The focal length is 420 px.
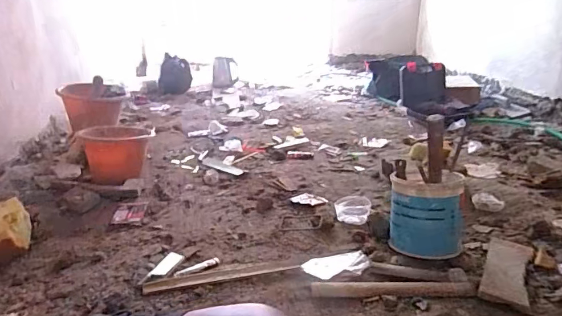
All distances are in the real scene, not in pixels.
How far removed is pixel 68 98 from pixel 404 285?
1.29 metres

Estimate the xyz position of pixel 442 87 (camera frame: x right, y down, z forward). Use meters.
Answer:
(0.913, -0.399, 2.391)

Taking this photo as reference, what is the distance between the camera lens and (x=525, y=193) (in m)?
1.37

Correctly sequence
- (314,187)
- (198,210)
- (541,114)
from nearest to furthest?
1. (198,210)
2. (314,187)
3. (541,114)

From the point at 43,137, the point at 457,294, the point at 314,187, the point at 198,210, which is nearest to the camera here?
the point at 457,294

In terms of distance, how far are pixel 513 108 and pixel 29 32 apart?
2.34 meters

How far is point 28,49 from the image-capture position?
1.69 m

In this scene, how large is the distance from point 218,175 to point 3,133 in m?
0.77

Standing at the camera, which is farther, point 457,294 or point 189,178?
point 189,178

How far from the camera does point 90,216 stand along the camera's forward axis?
1222mm

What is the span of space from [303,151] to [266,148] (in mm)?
162

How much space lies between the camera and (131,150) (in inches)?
57.29

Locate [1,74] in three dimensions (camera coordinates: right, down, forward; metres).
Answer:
(-0.966, -0.289, 1.457)

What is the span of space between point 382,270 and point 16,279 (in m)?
0.85

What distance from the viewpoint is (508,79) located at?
2385 millimetres

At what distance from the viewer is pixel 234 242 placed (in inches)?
43.52

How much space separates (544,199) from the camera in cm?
133.9

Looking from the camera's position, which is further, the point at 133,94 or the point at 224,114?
the point at 133,94

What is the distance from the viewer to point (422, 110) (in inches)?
92.00

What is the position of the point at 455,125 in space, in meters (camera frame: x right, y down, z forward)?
(0.834, -0.157, 2.020)

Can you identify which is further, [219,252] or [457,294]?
[219,252]

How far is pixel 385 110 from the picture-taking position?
236.0 cm

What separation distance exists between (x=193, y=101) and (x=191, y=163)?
1022 millimetres
